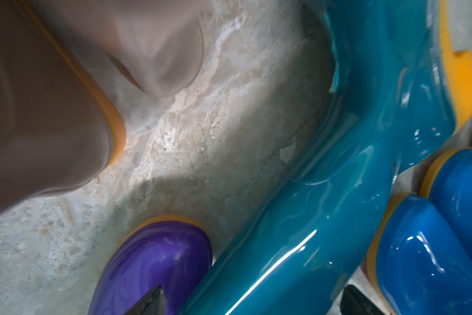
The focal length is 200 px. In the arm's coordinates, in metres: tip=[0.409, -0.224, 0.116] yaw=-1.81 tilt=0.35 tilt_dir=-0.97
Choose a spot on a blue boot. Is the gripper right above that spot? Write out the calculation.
Blue boot: pixel (450, 311)
Where the gripper would land: (238, 244)
Error right in the image: about 0.215 m
Error up in the image: about -0.100 m
Image right, in the arm's axes = (cos(yaw), sin(yaw)) = (cos(-1.81), sin(-1.81)) = (-0.237, -0.972)
Image up, in the arm's axes = (-sin(yaw), cos(yaw)) = (0.972, -0.237)
Move = error right * image right + error up * image up = 0.215 * (-0.237, -0.972) + (-0.100) * (0.972, -0.237) = (-0.148, -0.185) m
Goal = tip + move = (0.409, -0.224) + (-0.148, -0.185) = (0.261, -0.409) m
Distance to move = sqrt((-0.148)^2 + (-0.185)^2) = 0.237 m
Lined up (within 0.02 m)? 0.237 >= 0.02, so no
